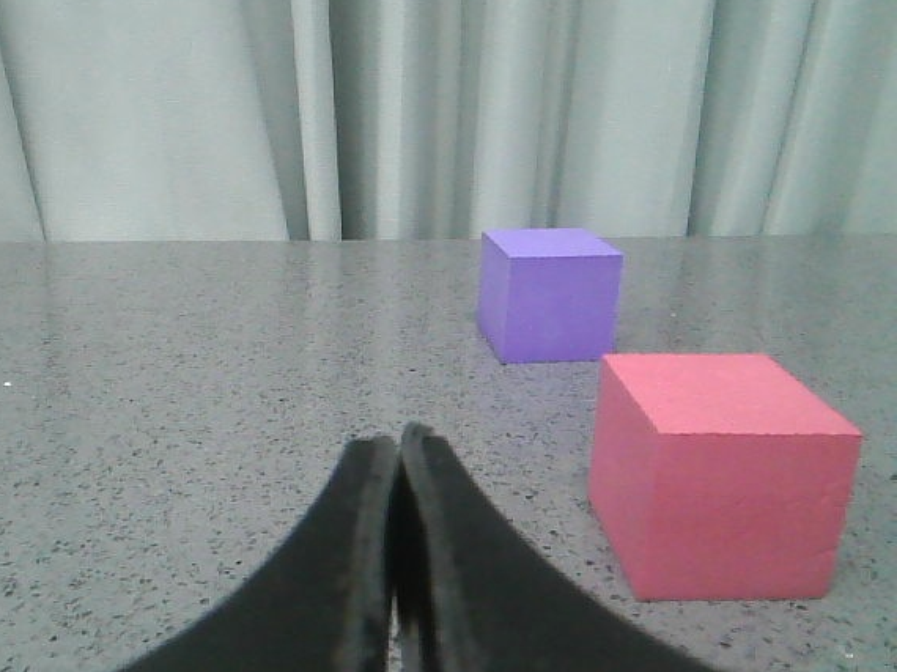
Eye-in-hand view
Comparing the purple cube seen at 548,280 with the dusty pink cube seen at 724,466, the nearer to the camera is the dusty pink cube.
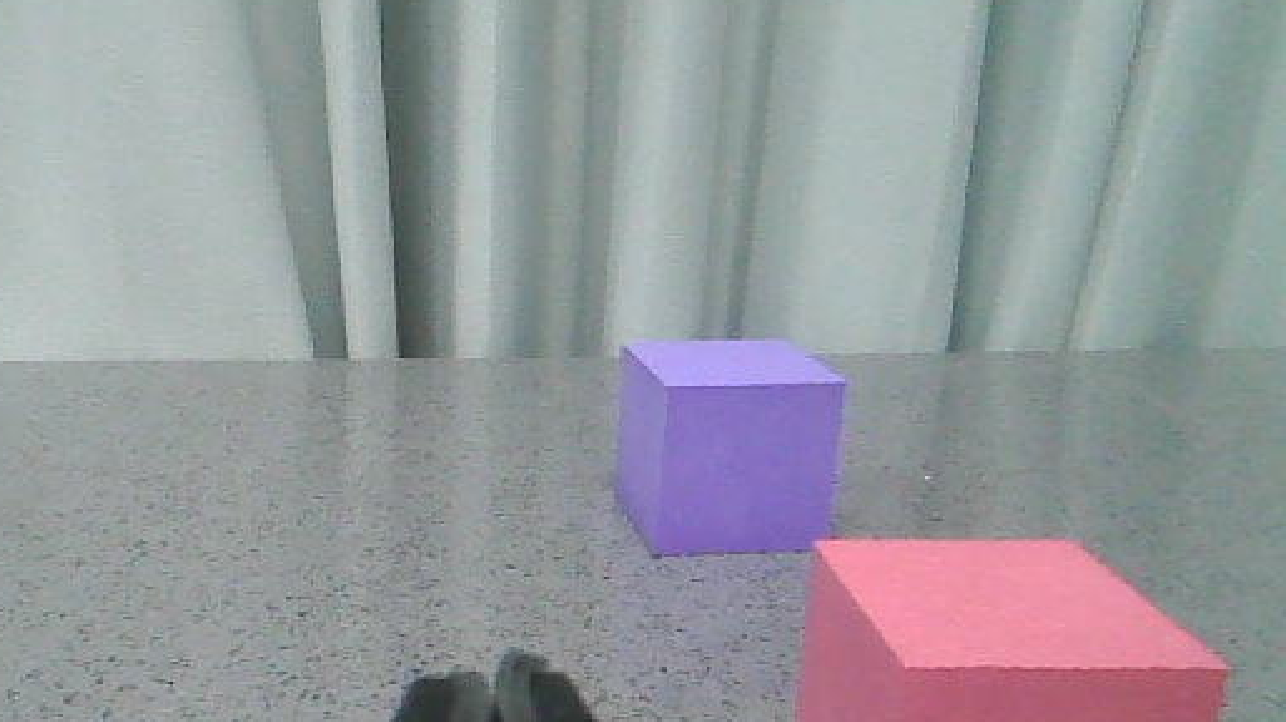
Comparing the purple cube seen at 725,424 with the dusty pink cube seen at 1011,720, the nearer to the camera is the dusty pink cube.
